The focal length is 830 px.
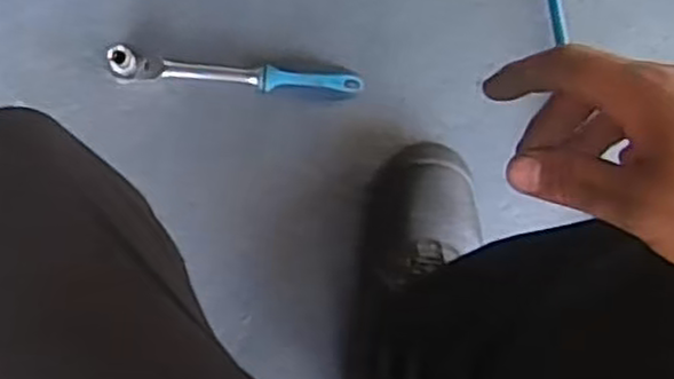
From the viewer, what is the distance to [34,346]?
467 millimetres

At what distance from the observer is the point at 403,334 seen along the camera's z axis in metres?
0.688

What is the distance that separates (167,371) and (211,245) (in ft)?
1.100

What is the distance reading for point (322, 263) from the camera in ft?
2.661

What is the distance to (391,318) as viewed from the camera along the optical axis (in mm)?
698

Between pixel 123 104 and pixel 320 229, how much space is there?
0.225 metres

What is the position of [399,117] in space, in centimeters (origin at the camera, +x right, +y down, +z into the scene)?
(6.5, -7.4, 85.1)

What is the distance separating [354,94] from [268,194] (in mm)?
130

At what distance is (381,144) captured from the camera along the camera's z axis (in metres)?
0.834

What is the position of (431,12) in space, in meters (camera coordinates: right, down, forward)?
(0.098, -0.183, 0.860)

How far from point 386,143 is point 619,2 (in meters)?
0.293

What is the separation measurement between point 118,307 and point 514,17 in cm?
54.2

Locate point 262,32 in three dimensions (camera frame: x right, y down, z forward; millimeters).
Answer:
(-74, -155, 827)

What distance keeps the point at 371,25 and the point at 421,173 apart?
0.170 m

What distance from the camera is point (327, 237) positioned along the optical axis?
81.2 centimetres

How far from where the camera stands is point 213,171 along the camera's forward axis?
79.9 cm

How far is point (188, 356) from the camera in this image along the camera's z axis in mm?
470

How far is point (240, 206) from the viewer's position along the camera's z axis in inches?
31.44
